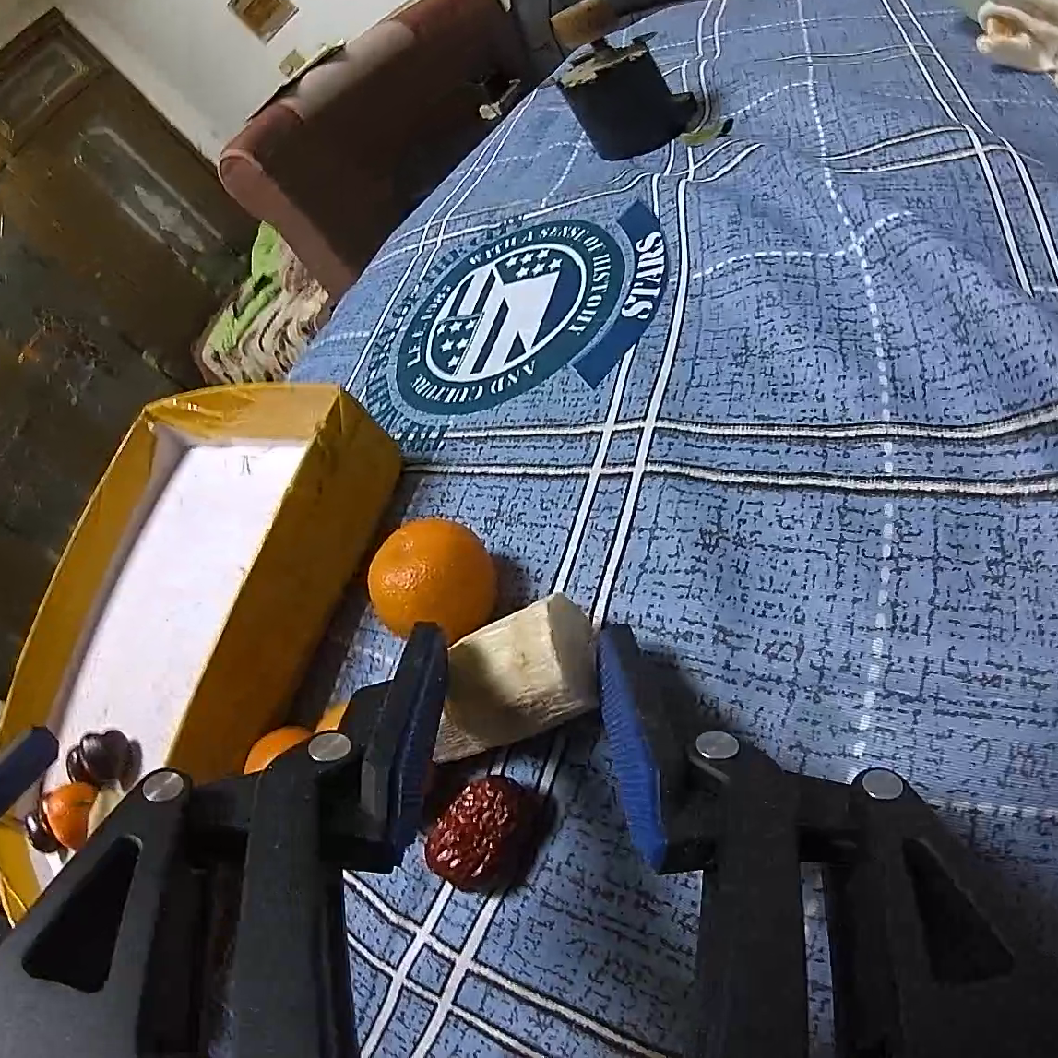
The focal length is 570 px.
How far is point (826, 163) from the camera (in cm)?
16.8
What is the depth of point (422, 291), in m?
0.285
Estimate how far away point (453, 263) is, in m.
0.282
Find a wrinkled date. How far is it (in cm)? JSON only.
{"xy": [485, 826], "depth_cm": 10.8}
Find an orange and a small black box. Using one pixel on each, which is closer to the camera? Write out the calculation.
Orange: at (430, 579), depth: about 14.0 cm
Small black box: at (617, 100), depth: about 23.8 cm
Depths: 14.0 < 23.8
Closer: orange
